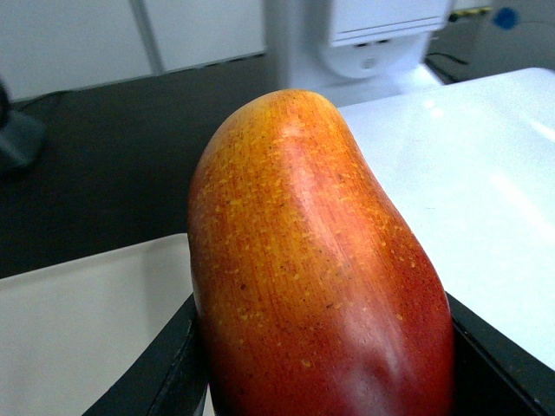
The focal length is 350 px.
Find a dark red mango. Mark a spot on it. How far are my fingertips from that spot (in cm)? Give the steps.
Where the fingertips would meet: at (316, 294), depth ≈ 10.0 cm
Dark red mango: at (312, 277), depth ≈ 6.6 cm
Ahead = object depth − fingertip depth = 6.6 − 10.0 = -3.4 cm
Right of the fingertips ≈ -0.4 cm
Down from the fingertips ≈ -1.1 cm
Distance = √(ahead² + right² + down²) = √((-3.4)² + (-0.4)² + (-1.1)²) = 3.6 cm
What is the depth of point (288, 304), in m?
0.064
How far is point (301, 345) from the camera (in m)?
0.062
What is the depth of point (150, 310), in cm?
29.5
